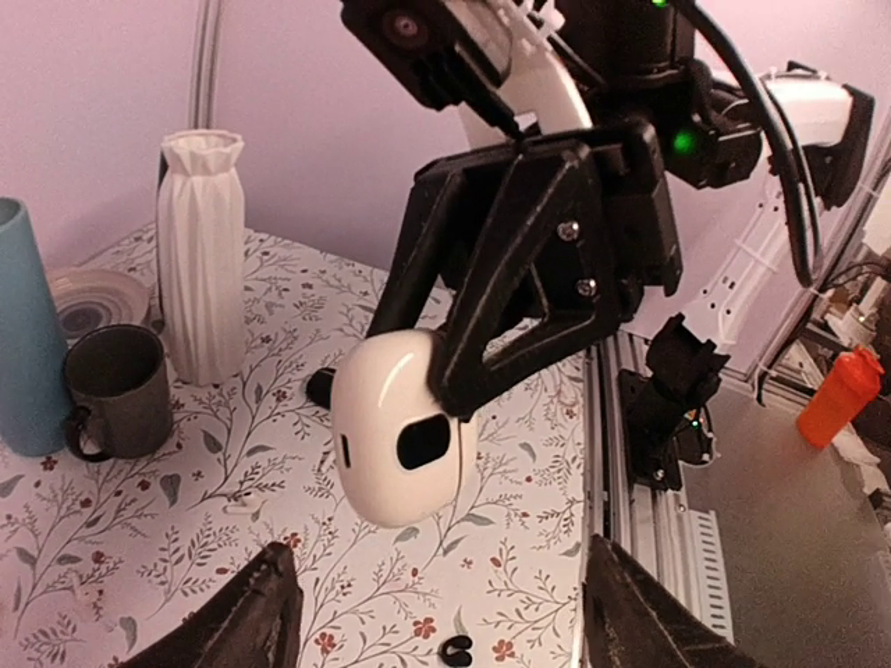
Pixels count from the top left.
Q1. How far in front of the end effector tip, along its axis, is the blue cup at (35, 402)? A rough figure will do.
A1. About 0.17 meters along the axis.

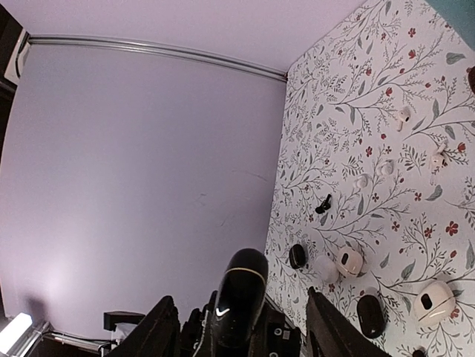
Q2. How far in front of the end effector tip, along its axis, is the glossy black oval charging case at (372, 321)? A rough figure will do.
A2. About 0.10 meters along the axis.

